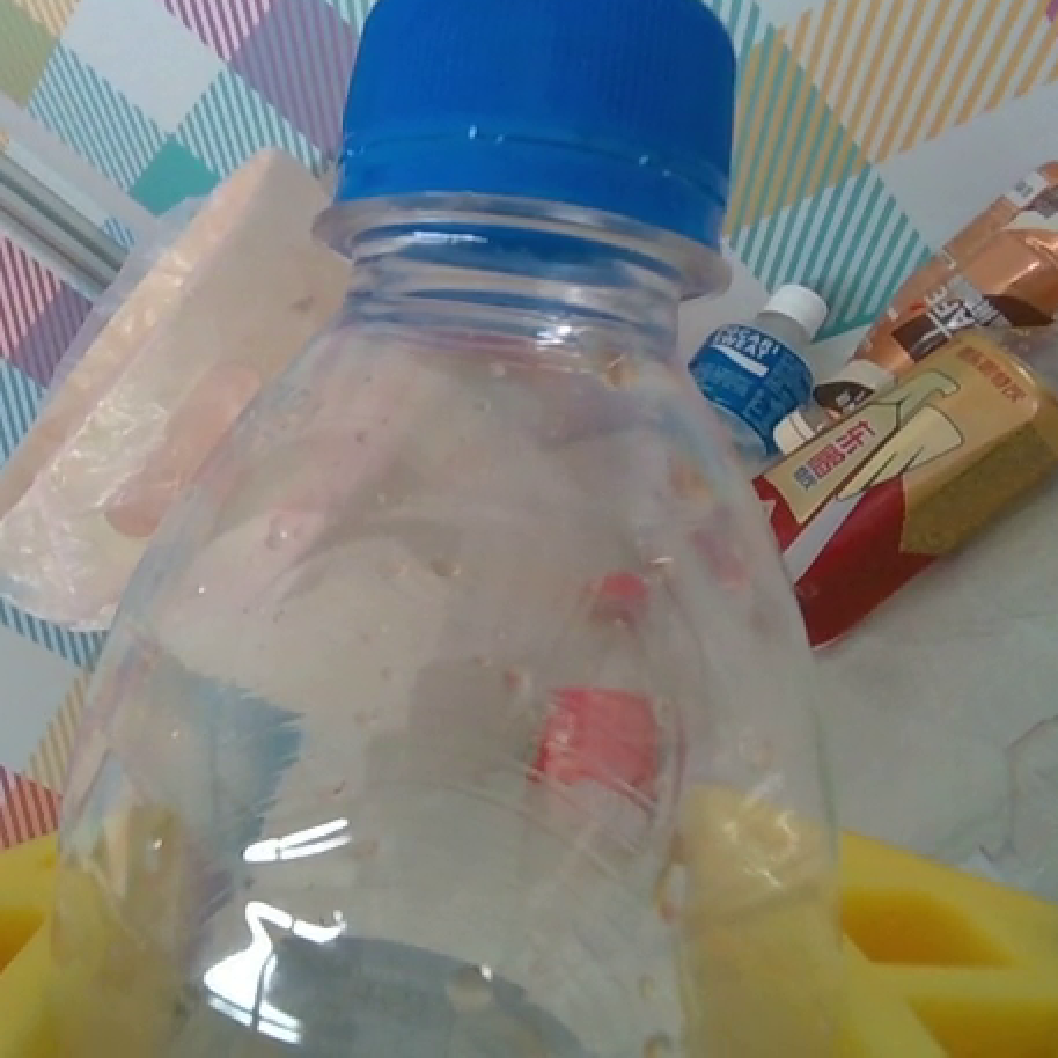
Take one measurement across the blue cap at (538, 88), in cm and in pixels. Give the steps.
Real span ≈ 3.8 cm
Edges: (355, 66), (732, 112)
Span in pixels = √((732 - 355)² + (112 - 66)²) = 380 px
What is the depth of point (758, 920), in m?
0.065
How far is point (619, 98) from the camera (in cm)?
8.2
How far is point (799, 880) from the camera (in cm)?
7.0
